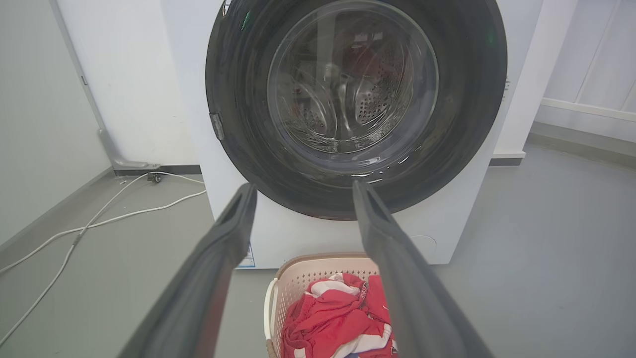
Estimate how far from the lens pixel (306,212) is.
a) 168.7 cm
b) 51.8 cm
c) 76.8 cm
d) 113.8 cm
b)

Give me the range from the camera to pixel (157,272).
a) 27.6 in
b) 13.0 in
a)

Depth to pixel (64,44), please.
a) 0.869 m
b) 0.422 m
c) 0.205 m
a)

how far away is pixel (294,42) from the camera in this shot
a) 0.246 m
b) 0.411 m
b)

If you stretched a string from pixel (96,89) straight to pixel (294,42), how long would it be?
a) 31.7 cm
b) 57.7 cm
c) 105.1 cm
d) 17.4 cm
c)

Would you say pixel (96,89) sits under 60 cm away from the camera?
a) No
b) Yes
a)

